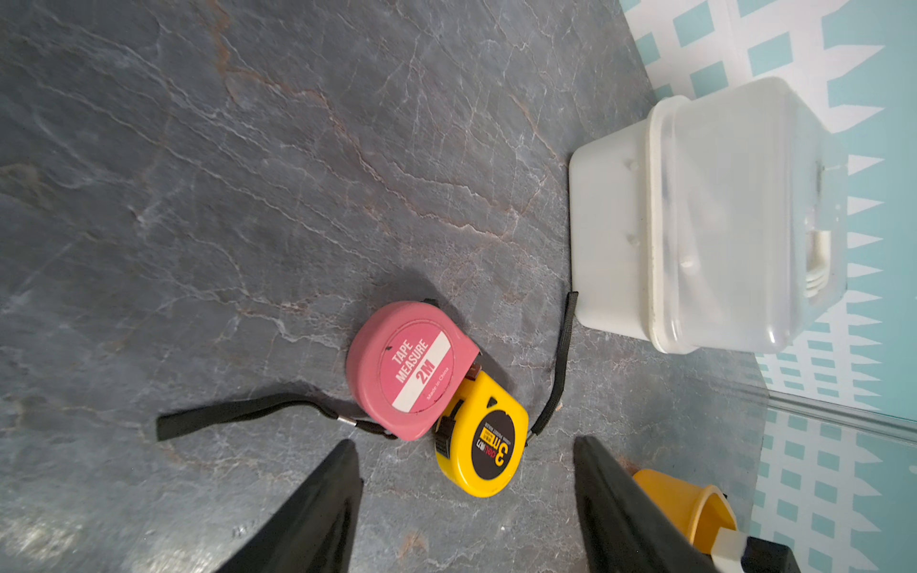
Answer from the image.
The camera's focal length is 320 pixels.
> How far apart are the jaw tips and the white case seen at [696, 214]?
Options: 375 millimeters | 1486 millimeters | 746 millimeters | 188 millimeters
188 millimeters
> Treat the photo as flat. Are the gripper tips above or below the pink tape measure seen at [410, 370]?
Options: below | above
below
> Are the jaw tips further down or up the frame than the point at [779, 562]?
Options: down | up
up
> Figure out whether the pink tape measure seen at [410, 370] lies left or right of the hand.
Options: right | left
left
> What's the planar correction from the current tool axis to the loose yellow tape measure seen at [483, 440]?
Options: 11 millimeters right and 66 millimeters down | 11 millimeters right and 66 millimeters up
11 millimeters right and 66 millimeters down
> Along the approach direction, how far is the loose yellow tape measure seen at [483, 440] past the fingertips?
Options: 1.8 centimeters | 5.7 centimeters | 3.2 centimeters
5.7 centimeters
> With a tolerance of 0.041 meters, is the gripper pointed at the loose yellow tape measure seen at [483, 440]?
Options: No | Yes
No
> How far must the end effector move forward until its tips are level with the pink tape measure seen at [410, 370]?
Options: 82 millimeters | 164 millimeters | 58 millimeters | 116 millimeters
58 millimeters
